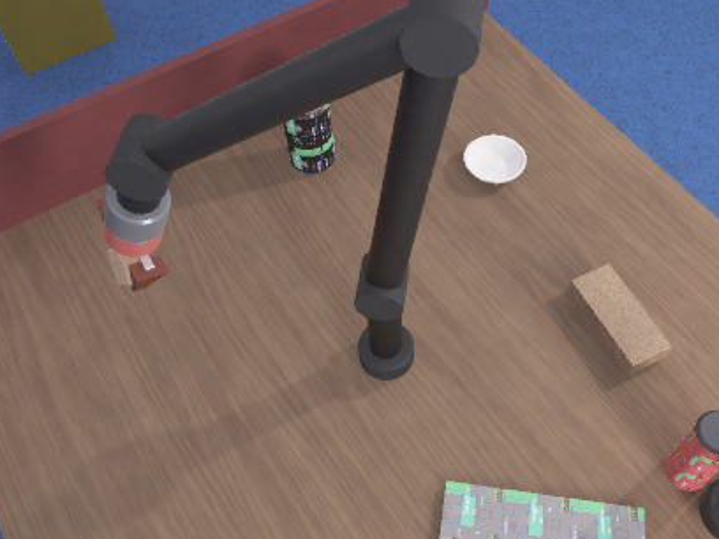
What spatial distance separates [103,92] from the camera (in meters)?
1.126

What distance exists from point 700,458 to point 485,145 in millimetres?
595

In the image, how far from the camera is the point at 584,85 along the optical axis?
2.381 meters

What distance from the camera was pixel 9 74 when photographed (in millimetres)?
2531

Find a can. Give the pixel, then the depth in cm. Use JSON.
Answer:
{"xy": [704, 450], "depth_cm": 81.6}

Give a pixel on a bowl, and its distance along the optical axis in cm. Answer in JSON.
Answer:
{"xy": [496, 159], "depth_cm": 121.6}

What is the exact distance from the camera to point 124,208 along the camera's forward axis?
31.40 inches

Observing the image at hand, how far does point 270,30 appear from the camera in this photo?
3.909 ft

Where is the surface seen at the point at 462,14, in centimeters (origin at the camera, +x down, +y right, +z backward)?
(-17.7, 7.2, -52.8)

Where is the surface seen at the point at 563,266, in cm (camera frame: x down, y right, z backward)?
(-0.4, 29.8, -110.3)

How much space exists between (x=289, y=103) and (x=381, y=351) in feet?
1.432

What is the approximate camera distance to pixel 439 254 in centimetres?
112.7

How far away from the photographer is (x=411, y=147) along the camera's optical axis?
25.66 inches

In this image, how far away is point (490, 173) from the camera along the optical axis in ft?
3.940

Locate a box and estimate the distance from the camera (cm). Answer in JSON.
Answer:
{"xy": [619, 319], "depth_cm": 101.6}
